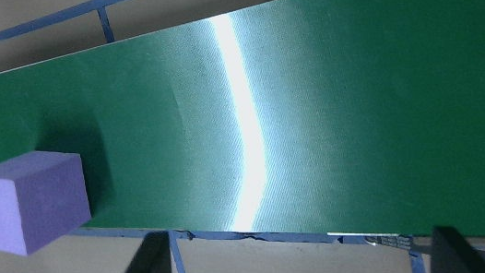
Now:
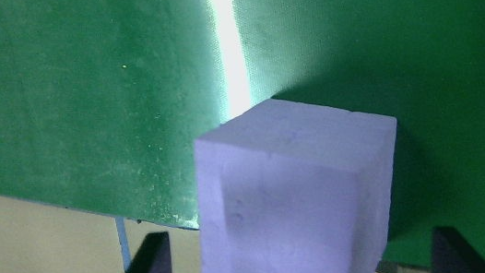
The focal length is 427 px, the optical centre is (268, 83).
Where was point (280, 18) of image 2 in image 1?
[299, 62]
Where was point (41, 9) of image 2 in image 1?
[103, 73]
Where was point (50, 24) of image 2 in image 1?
[112, 84]
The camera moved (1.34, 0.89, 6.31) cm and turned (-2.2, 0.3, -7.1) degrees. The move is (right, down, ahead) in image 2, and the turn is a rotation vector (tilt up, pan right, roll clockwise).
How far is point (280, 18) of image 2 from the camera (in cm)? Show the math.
Same point in image 1: (299, 62)
Lens distortion: small
With the camera's turn undone = (299, 62) rotated by (2.2, -0.3, 7.1) degrees = (300, 49)
Shift in y = 49 − 18 = 31 px
Pixels from centre = 49 − 83 = -34 px
Depth = (focal length × move down − pixels from centre × move ahead) ÷ shift = (427 × 0.89 − (-34) × 6.31) ÷ 31 = (380.03 − (-214.54)) ÷ 31 = 594.57 ÷ 31 = 19.2 cm
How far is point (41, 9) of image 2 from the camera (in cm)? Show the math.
Same point in image 1: (103, 73)
Lens distortion: small
With the camera's turn undone = (103, 73) rotated by (2.2, -0.3, 7.1) degrees = (104, 36)
Shift in x = 104 − 41 = 63 px
Pixels from centre = 104 − 268 = -164 px
Depth = (focal length × move right − pixels from centre × move ahead) ÷ shift = (427 × 1.34 − (-164) × 6.31) ÷ 63 = (572.18 − (-1034.84)) ÷ 63 = 1607.02 ÷ 63 = 25.5 cm
